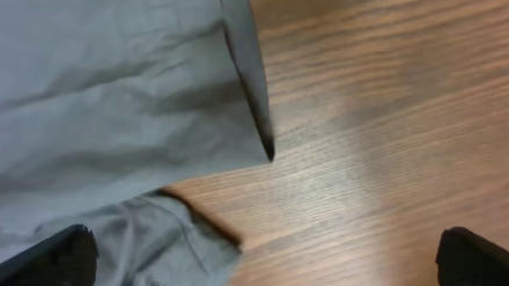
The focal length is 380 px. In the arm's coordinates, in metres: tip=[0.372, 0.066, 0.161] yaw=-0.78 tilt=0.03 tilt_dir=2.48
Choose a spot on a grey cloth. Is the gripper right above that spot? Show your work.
Grey cloth: pixel (82, 73)
Spot straight below the gripper: (275, 53)
Error right in the picture ≈ -0.135 m
Error up in the picture ≈ -0.017 m
Picture right, in the arm's axes = (cos(yaw), sin(yaw)) = (cos(-0.78), sin(-0.78)) = (0.711, -0.703)
Picture up, in the arm's axes = (-sin(yaw), cos(yaw)) = (0.703, 0.711)
Move = error right × picture right + error up × picture up = -0.135 × (0.711, -0.703) + (-0.017) × (0.703, 0.711) = (-0.108, 0.083) m
Goal = tip + move = (0.372, 0.066) + (-0.108, 0.083) = (0.264, 0.149) m
Length of the move = √((-0.108)² + 0.083²) = 0.136 m
Lined up (within 0.02 m)? 0.136 ≥ 0.02, so no
